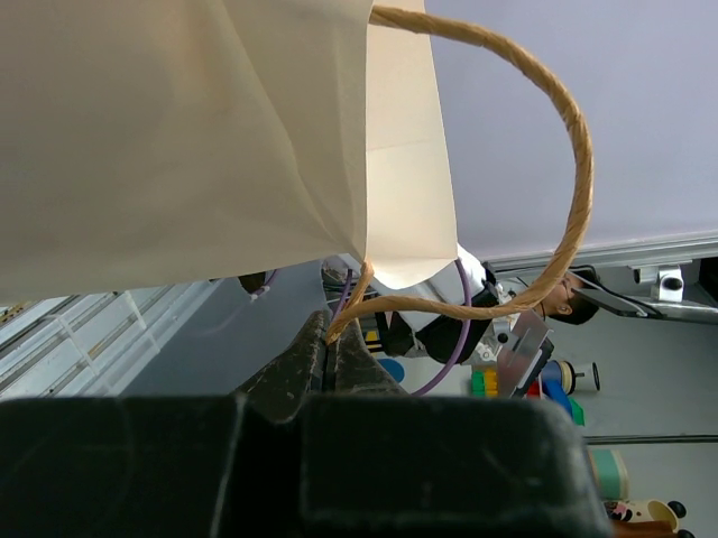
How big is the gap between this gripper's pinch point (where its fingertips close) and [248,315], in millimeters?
491

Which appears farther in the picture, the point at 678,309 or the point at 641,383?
the point at 641,383

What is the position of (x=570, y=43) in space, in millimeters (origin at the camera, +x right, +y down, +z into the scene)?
(342, -358, 676)

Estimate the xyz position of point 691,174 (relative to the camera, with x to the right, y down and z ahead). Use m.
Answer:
(0.578, -0.168, 0.737)

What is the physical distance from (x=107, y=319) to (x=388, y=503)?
41.9cm

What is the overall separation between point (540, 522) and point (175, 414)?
0.027m

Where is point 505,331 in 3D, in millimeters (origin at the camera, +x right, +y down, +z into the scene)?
(362, 135, 1027)

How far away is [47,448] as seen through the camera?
0.103 feet

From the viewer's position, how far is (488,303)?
0.545 metres

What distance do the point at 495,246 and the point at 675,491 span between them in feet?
8.148

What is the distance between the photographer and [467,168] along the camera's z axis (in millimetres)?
812

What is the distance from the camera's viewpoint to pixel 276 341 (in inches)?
27.20

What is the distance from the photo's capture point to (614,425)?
2.794 metres

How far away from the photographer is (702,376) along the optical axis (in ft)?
9.614

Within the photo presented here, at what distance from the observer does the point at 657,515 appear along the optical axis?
1959 millimetres

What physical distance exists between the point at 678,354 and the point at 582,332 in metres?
0.621

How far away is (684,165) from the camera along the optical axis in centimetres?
73.2

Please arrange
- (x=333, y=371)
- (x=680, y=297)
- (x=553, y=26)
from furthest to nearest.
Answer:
1. (x=680, y=297)
2. (x=553, y=26)
3. (x=333, y=371)

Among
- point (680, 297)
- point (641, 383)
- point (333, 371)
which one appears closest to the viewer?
point (333, 371)

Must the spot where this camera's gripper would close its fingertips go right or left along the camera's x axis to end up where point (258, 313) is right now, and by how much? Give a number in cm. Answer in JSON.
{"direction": "left", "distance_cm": 12.9}

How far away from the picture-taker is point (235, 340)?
577 mm

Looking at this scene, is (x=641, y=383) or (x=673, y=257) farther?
(x=641, y=383)

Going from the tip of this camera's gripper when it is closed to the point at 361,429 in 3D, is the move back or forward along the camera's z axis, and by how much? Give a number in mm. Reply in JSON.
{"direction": "back", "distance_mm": 117}

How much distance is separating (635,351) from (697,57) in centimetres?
311.7

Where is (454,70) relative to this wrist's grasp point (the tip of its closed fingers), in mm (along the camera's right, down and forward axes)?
(179, -356, 581)

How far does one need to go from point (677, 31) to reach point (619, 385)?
116.33 inches

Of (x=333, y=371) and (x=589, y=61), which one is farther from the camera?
(x=589, y=61)
